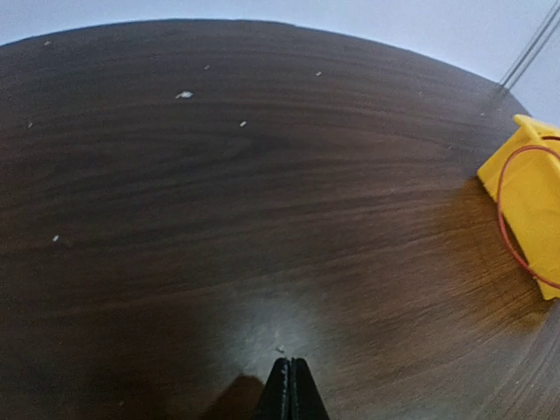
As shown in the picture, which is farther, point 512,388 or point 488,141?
point 488,141

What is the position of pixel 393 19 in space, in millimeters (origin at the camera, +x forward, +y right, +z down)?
(392, 176, -331)

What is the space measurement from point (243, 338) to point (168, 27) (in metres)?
0.33

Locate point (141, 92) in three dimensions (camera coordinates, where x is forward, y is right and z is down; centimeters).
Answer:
(19.8, -11.5, -10.0)

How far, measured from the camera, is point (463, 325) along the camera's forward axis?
15.9cm

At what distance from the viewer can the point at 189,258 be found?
0.14 metres

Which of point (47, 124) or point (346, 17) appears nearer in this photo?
point (47, 124)

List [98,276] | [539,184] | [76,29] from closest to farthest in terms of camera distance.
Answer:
[98,276]
[539,184]
[76,29]

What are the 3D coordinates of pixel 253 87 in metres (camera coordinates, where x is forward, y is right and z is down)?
(0.232, -0.029, -0.112)

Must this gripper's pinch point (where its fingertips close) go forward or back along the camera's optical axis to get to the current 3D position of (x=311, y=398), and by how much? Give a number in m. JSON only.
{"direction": "back", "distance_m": 0.026}

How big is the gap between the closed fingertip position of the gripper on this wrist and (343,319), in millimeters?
57

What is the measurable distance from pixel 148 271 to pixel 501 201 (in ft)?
0.96

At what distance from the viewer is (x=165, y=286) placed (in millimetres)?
130

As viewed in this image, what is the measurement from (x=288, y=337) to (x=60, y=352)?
0.11 m

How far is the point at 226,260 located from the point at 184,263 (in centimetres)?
2.1

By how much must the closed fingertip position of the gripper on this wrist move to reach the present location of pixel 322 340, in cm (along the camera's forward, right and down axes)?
(4.2, 1.6, 0.7)

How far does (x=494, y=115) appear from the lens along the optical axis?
38.3 centimetres

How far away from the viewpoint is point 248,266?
0.483ft

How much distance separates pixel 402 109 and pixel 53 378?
1.151 feet

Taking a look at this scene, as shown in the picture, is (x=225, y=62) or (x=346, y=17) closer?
(x=225, y=62)

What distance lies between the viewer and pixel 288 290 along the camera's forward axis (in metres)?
0.14

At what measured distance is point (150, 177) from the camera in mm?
160

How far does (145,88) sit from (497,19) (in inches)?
26.39

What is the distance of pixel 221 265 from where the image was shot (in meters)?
0.14

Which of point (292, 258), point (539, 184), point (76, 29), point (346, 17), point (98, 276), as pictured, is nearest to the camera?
point (98, 276)

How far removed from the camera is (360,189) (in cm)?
19.7

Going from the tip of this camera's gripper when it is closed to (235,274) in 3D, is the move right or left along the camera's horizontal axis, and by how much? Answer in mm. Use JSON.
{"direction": "left", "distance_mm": 27}
